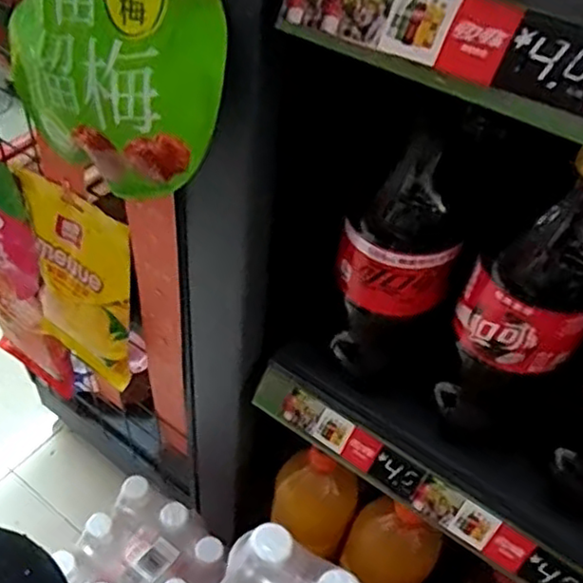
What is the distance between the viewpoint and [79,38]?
1.296ft

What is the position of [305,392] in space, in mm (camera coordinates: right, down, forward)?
(10, 87, 570)

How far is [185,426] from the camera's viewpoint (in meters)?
0.70

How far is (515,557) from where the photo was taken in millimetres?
501

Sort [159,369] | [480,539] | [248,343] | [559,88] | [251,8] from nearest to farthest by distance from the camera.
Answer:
[559,88] → [251,8] → [480,539] → [248,343] → [159,369]

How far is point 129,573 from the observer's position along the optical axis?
26.57 inches

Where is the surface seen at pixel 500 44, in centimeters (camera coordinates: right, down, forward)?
(8.5, -10.1, 31.5)

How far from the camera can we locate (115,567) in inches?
26.63

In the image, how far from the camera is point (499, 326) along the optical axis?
17.36 inches

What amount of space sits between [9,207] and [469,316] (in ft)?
1.50

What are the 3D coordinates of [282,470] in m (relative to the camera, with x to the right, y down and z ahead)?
(-0.010, 0.188, 0.692)

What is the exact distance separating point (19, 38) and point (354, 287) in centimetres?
27.6

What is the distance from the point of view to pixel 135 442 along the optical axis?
0.91 m

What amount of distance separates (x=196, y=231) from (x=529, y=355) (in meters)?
0.24

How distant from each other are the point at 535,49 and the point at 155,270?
35.6 cm

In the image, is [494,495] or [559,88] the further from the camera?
[494,495]

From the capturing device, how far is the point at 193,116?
39.2cm

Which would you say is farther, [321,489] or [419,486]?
[321,489]

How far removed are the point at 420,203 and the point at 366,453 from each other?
0.695ft

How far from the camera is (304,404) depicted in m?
0.57

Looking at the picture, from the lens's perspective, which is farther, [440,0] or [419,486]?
[419,486]

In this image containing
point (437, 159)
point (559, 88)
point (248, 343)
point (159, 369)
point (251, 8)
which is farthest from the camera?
point (159, 369)

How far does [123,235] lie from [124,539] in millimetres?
345
